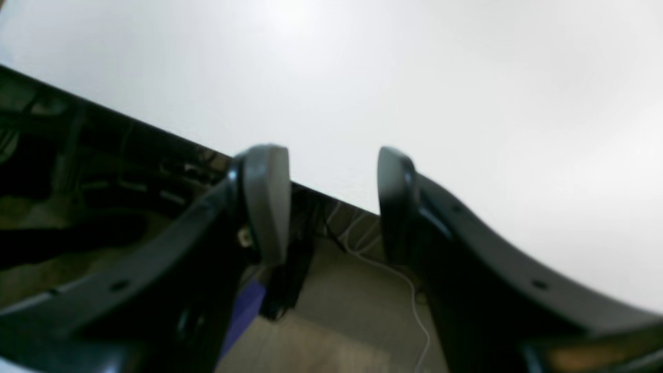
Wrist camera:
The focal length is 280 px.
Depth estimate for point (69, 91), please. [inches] 8.1 in.
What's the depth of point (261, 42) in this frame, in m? 0.194 m.
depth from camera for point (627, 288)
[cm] 18.7 cm.
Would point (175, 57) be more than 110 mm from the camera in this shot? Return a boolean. True
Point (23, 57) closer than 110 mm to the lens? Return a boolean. False
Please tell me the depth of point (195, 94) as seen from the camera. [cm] 19.9 cm.
